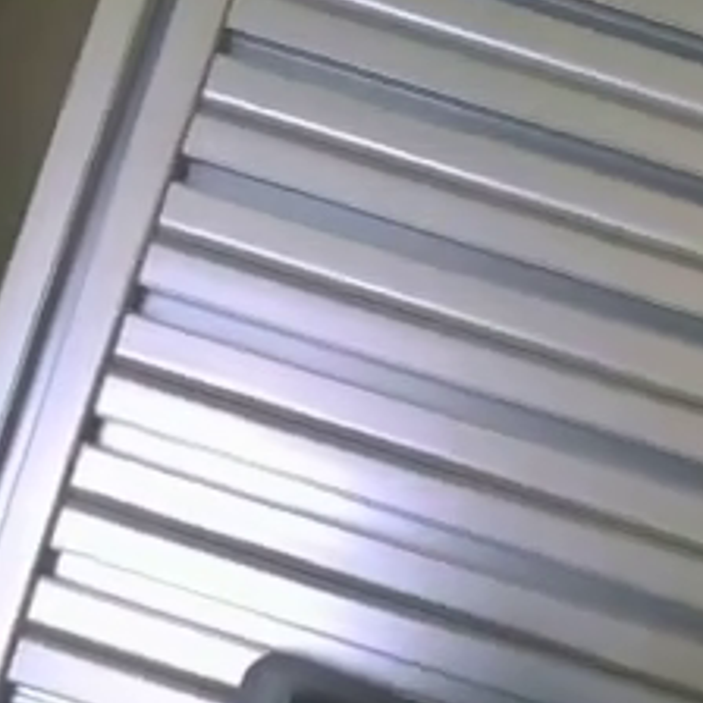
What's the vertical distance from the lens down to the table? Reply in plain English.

The camera is 351 mm above the table.

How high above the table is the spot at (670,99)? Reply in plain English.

Measured up from the table, the spot at (670,99) is at 0 mm.

